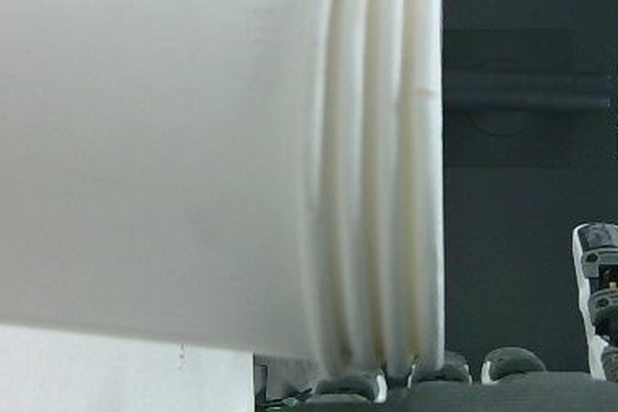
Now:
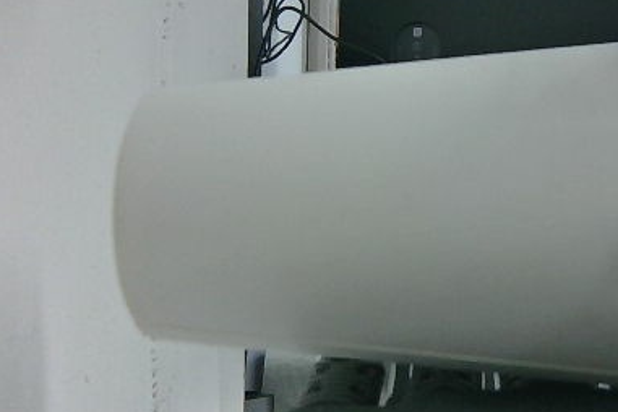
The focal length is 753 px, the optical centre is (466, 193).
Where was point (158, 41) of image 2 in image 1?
out of view
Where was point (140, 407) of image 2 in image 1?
hidden
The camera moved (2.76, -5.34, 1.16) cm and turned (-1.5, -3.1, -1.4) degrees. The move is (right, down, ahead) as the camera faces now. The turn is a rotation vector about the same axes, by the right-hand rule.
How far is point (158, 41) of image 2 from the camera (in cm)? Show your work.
Same point in image 1: out of view, so can't triangulate
Depth by eye: about 34.5 cm
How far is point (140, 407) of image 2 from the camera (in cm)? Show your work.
Same point in image 1: hidden, so can't triangulate
Depth by eye: about 33.6 cm
